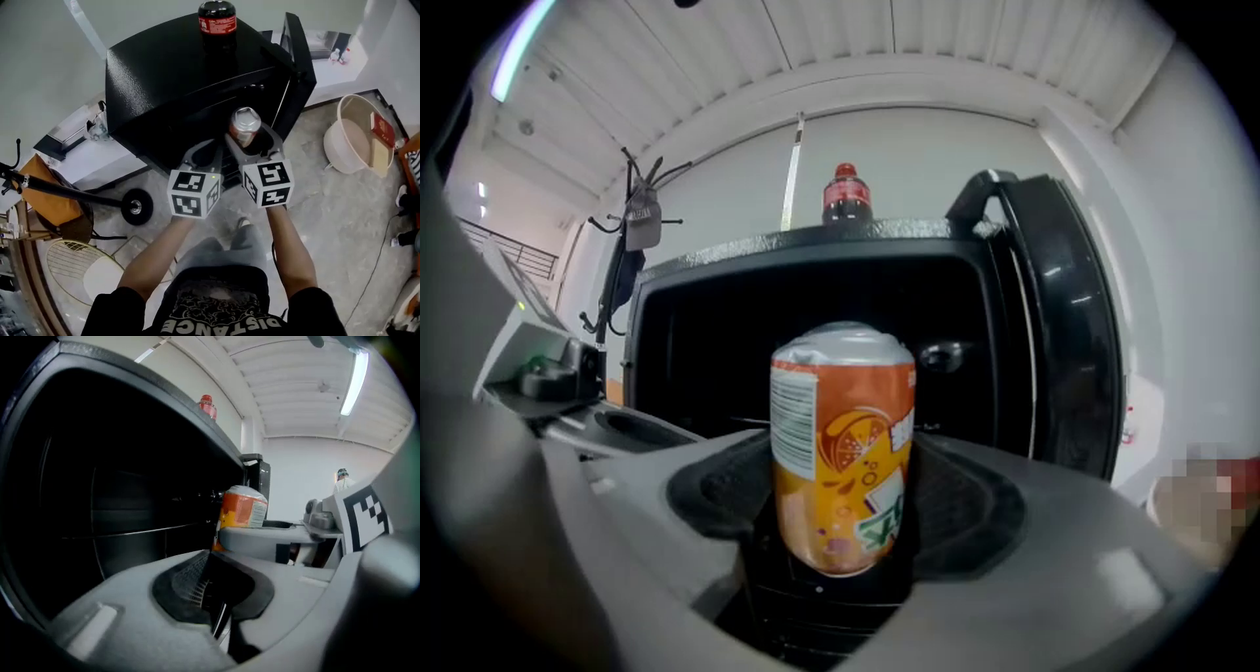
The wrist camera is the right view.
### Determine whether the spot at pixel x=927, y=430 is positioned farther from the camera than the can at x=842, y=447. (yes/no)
yes

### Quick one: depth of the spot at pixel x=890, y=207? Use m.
About 0.732 m.

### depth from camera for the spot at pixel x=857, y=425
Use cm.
I'd say 5.7 cm.

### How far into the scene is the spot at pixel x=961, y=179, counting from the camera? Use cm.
About 69.6 cm.

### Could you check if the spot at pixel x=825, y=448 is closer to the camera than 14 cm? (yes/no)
yes

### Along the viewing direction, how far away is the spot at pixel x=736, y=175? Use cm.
94.5 cm.

